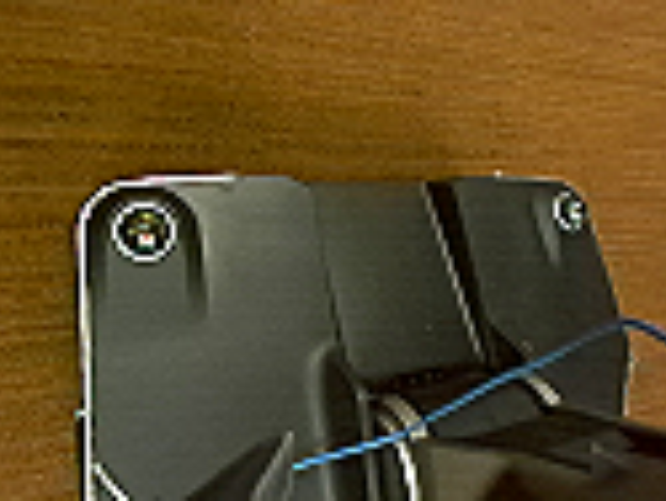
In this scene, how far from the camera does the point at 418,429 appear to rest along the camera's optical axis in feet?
1.303

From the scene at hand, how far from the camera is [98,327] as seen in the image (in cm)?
42.9

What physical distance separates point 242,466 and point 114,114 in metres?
0.752

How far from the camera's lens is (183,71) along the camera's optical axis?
31.39 inches

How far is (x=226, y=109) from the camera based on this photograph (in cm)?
80.9

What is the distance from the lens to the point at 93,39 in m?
0.753

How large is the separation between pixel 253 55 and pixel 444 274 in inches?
20.15

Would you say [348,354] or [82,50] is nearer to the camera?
[348,354]

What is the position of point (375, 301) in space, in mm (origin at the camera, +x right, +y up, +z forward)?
(50, -58, 555)

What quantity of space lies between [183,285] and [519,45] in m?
0.863

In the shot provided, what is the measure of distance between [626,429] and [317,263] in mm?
309

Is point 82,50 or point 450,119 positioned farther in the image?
point 450,119

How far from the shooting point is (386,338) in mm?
543

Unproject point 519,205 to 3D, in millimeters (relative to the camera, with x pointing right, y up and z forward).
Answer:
(250, 61, 635)

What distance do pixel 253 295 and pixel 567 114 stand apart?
83.4 cm

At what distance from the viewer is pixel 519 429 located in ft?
1.297

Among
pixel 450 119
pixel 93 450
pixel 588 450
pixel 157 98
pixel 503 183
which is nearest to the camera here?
pixel 588 450

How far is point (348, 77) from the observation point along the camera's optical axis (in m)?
0.859

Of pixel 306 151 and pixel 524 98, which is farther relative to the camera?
pixel 524 98

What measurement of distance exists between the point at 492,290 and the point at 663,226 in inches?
27.12

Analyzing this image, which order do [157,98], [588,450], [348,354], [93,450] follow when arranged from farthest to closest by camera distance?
1. [157,98]
2. [348,354]
3. [93,450]
4. [588,450]

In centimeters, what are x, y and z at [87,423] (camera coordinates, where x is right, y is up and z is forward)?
(-20.0, -14.2, 40.7)

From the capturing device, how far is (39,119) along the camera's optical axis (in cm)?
70.1
